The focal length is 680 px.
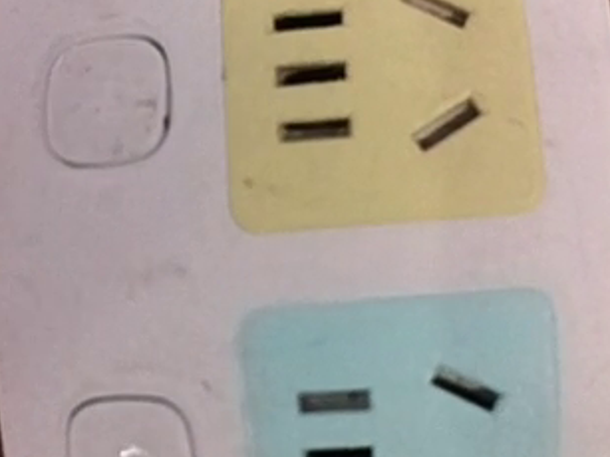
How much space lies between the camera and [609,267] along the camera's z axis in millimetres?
70

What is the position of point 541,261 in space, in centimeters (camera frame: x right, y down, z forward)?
(2.6, 0.3, 7.1)

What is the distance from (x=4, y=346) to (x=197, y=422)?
26 mm

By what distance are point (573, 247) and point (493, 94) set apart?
0.062 ft

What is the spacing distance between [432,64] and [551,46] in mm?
14

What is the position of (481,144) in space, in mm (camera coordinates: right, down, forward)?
(19, -9, 72)

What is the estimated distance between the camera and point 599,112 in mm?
71

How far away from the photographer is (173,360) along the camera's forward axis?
0.07 meters

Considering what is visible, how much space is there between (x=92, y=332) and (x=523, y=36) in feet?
0.19

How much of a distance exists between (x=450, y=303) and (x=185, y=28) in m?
0.04

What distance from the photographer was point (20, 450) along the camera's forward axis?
75 mm

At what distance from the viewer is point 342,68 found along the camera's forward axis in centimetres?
7.4

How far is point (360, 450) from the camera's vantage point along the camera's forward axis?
0.234 feet

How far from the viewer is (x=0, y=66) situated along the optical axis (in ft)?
0.26

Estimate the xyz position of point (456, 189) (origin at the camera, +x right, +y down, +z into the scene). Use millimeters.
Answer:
(16, -4, 72)

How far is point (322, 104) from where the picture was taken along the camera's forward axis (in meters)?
0.07

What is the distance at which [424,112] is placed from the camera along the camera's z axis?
0.239 ft

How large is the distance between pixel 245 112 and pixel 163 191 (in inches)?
0.50
